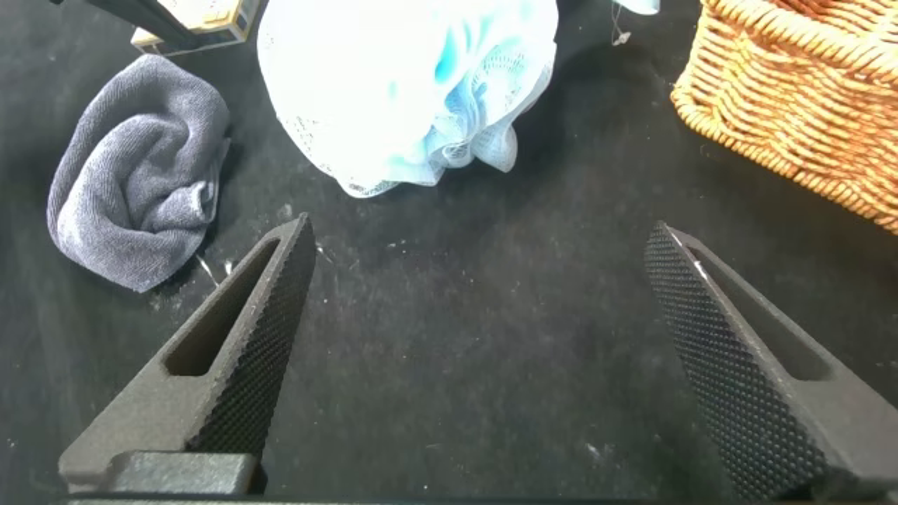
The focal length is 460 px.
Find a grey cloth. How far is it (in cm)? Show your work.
Location: (135, 181)
Edge pixels: (95, 271), (192, 76)
Span in pixels = sqrt((192 - 95)^2 + (271 - 76)^2) = 218 px
True span ≈ 12.4 cm
Depth = focal length * true span / span in pixels = 460 * 12.4 / 218 = 26.2 cm
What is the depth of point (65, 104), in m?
0.375
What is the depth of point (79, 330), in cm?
27.1
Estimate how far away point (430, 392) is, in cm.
19.7
